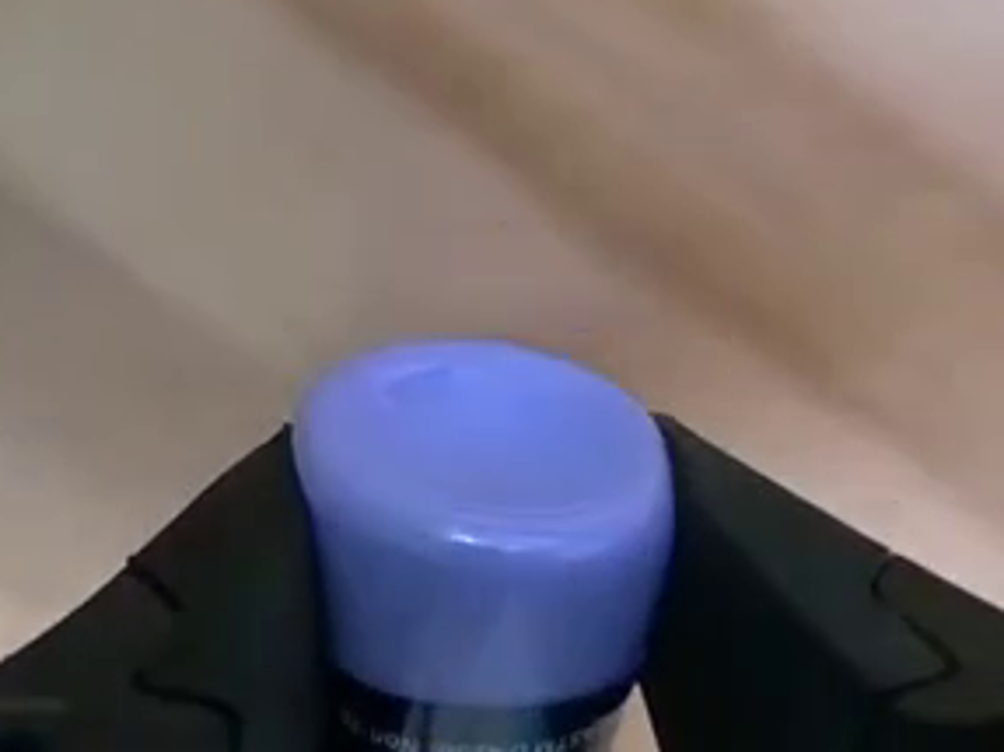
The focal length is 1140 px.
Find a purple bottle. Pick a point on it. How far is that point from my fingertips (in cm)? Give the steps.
Where the fingertips would meet: at (500, 475), depth ≈ 10.9 cm
Purple bottle: at (477, 452), depth ≈ 8.9 cm
Forward = object depth - fingertip depth = 8.9 - 10.9 = -2.0 cm
Right of the fingertips ≈ -0.4 cm
Down from the fingertips ≈ -0.5 cm
Total distance = √(forward² + right² + down²) = √((-2.0)² + (-0.4)² + (-0.5)²) = 2.1 cm
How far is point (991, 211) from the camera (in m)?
0.101
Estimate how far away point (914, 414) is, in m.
0.108
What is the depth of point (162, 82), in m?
0.111
